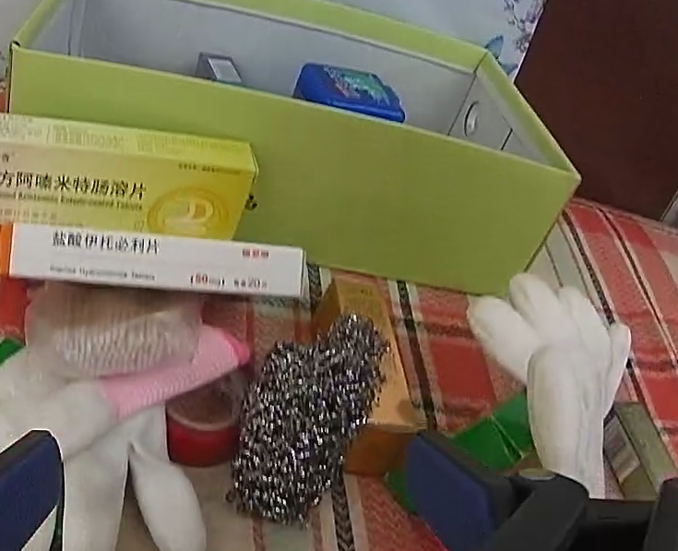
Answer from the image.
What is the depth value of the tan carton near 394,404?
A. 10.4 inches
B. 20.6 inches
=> A. 10.4 inches
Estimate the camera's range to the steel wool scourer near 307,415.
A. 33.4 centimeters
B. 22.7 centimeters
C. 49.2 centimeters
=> B. 22.7 centimeters
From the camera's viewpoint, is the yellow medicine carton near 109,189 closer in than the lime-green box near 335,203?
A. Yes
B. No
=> A. Yes
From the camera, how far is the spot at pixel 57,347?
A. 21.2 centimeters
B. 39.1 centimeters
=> A. 21.2 centimeters
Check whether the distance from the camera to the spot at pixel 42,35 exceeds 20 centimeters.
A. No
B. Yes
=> B. Yes
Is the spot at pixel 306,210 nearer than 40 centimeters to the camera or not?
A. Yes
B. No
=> A. Yes
